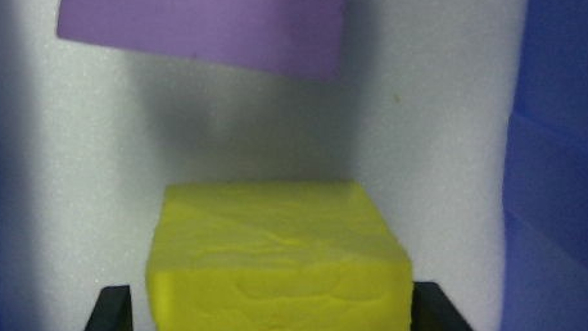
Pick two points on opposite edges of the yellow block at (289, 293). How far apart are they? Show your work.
Physical size: about 6.1 cm
Opposite edges: (148, 293), (411, 293)
Apparent size = 411 - 148 = 263 px
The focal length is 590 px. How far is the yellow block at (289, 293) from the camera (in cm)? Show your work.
Distance from the camera = focal length * physical size / apparent size = 590 * 6.1 / 263 = 13.7 cm
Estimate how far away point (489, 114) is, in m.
0.188
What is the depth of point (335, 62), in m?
0.124
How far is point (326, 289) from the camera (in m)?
0.136
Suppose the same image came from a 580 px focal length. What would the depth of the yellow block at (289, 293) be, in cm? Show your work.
Distance from the camera = focal length * physical size / apparent size = 580 * 6.1 / 263 = 13.5 cm
